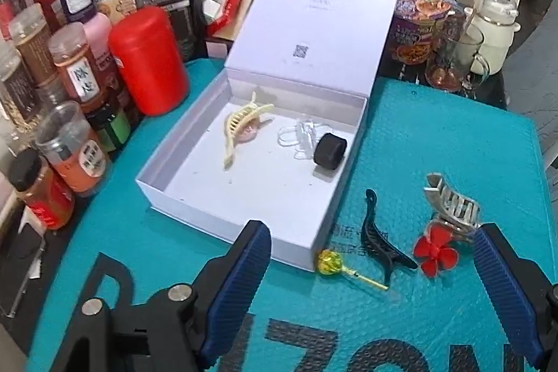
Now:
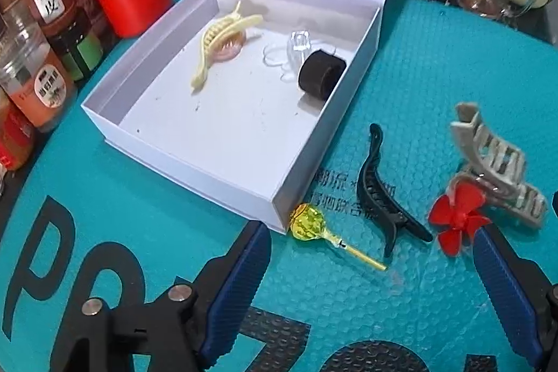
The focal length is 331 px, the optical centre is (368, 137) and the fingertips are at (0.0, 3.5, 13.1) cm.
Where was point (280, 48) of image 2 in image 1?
[290, 130]
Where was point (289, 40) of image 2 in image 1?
[297, 124]
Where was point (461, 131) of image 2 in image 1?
[431, 193]
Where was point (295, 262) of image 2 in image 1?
[323, 290]
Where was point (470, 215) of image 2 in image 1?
[442, 248]
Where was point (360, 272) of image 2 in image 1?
[369, 293]
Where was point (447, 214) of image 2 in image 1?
[426, 249]
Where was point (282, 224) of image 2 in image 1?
[312, 265]
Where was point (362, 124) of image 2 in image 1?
[360, 189]
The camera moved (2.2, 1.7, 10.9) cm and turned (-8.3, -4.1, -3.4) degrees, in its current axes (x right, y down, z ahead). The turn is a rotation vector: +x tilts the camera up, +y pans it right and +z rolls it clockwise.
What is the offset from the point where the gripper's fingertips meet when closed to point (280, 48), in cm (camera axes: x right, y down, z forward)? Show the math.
Match in image 1: (290, 130)
Lens distortion: too large to triangulate
Depth by eye ≈ 34.4 cm
Right of the camera ≈ -9.7 cm
Down from the camera ≈ -9.7 cm
From the fingertips = (right, down, depth) − fingertips = (-9.7, -9.7, 34.4) − (0.0, 3.5, 13.1) = (-9.7, -13.2, 21.3) cm
Would the fingertips close on that exact spot? no
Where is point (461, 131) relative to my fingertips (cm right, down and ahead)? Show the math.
Match in image 1: (431, 193)
Lens distortion: too large to triangulate
Depth by eye ≈ 21.1 cm
Right of the camera ≈ 6.1 cm
Down from the camera ≈ -0.4 cm
From the fingertips = (right, down, depth) − fingertips = (6.1, -0.4, 21.1) − (0.0, 3.5, 13.1) = (6.1, -3.9, 8.0) cm
Would the fingertips close on that exact spot? no
